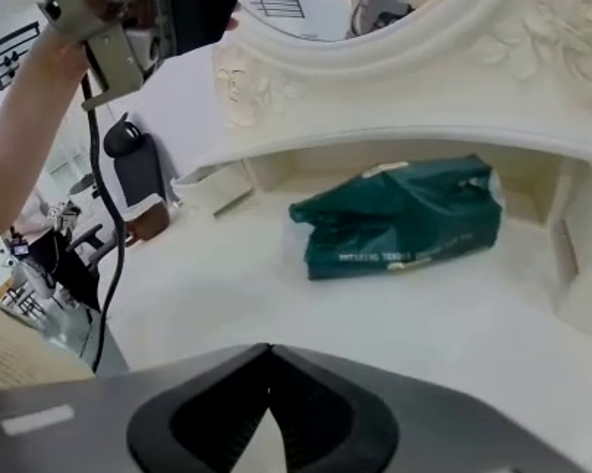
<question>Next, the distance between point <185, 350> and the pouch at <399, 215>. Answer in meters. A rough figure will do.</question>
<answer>0.20 m or so.</answer>
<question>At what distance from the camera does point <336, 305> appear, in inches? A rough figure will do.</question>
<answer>About 6 in.</answer>
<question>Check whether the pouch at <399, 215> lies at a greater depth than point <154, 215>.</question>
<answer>no</answer>
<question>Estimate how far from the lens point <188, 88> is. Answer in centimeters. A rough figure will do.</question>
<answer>It's roughly 50 cm from the lens.</answer>
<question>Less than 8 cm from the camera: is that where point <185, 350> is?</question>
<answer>no</answer>
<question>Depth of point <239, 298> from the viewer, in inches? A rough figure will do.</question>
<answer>8 in from the camera.</answer>
